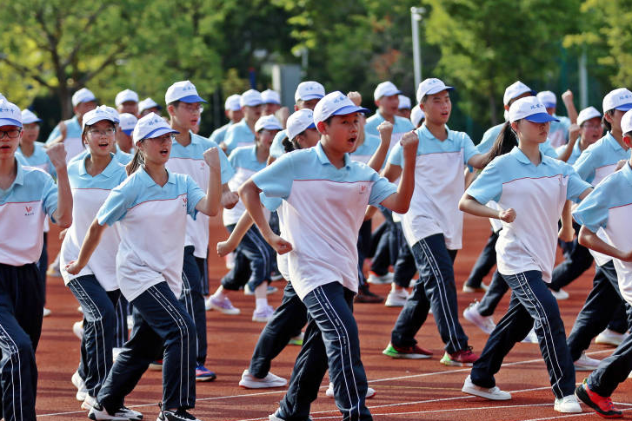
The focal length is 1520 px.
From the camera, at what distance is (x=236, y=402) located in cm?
1079

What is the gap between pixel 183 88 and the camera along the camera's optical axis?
12.1m

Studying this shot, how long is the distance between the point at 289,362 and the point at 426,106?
240 centimetres

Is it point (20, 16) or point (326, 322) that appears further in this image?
point (20, 16)

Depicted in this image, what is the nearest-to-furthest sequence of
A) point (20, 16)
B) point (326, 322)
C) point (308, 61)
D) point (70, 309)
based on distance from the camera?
point (326, 322) < point (70, 309) < point (20, 16) < point (308, 61)

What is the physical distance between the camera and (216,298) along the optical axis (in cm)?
1600

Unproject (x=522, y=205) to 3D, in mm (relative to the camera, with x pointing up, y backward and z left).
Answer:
(35, -10144, -1372)

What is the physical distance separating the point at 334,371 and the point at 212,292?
9.03 meters

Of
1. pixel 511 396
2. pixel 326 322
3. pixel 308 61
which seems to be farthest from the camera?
pixel 308 61

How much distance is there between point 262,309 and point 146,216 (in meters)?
5.64

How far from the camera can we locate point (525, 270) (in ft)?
33.0

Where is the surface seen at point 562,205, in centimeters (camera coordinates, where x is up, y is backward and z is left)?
(4, -1029, -165)

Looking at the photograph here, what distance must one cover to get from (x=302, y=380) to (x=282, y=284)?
9.02 metres

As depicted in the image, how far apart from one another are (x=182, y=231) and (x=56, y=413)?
1.77 metres

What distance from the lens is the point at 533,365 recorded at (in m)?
12.1

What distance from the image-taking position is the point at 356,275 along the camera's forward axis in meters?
9.17

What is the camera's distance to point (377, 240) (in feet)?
58.6

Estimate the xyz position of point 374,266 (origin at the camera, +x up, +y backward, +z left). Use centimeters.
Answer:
(-64, -1747, -67)

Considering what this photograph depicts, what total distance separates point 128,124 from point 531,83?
2455 centimetres

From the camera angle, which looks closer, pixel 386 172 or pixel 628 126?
pixel 628 126

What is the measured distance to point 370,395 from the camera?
1069cm

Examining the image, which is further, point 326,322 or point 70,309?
point 70,309

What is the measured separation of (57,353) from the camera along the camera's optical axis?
13.5 metres
